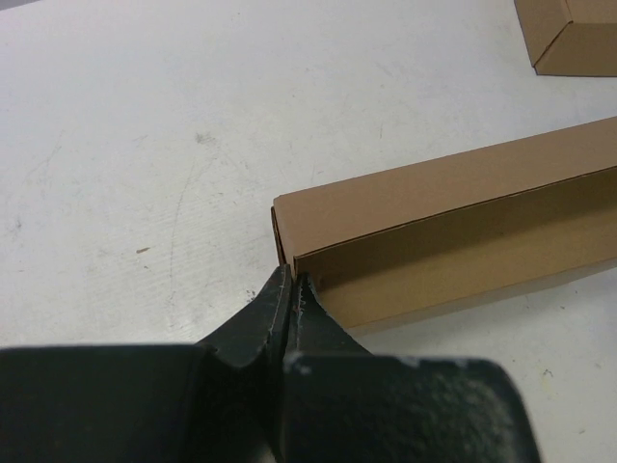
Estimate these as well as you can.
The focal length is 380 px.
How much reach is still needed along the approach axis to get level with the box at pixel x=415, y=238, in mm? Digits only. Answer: 24
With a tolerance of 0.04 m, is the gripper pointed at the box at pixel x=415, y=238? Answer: no
